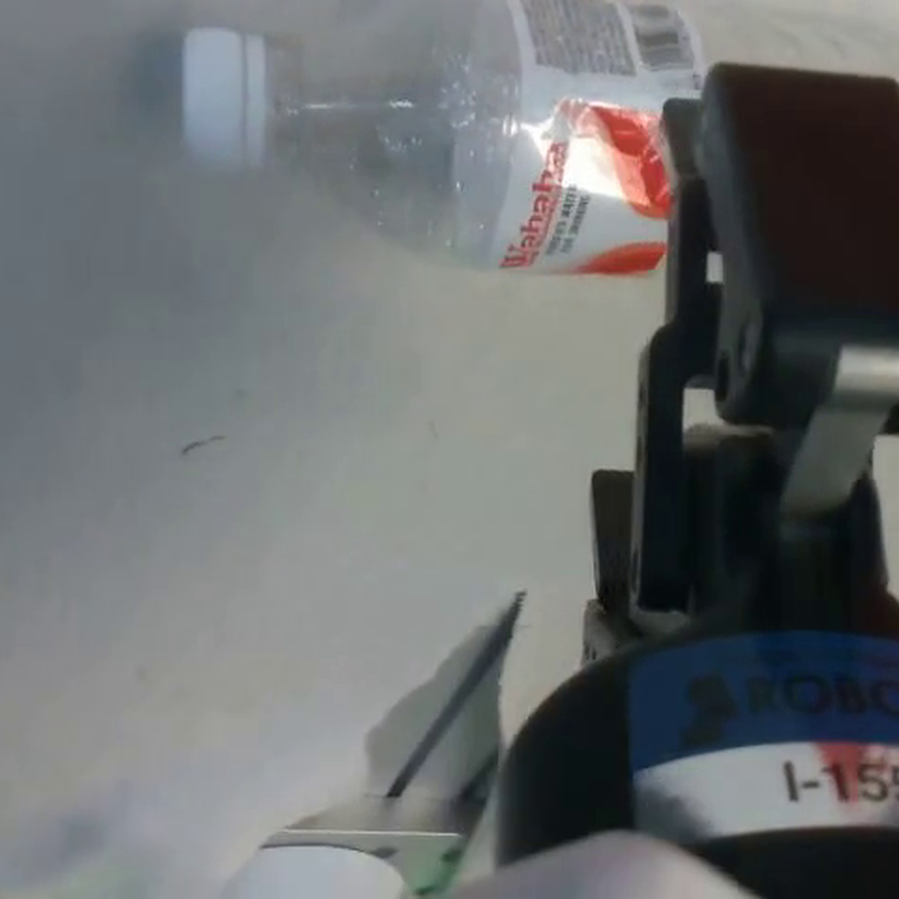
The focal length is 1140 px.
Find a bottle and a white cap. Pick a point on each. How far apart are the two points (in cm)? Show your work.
Bottle: pixel (484, 130), depth ≈ 26.1 cm
White cap: pixel (225, 85), depth ≈ 25.8 cm
Difference across the image ≈ 5.9 cm
Depth difference = 26.1 - 25.8 = 0.3 cm
Distance = √(difference across the image² + depth difference²) = √(5.9² + 0.3²) = 5.9 cm
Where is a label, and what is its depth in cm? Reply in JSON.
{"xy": [589, 186], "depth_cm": 27.2}
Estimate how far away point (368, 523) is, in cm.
43.0
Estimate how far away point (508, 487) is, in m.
0.433
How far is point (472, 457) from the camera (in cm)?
41.8
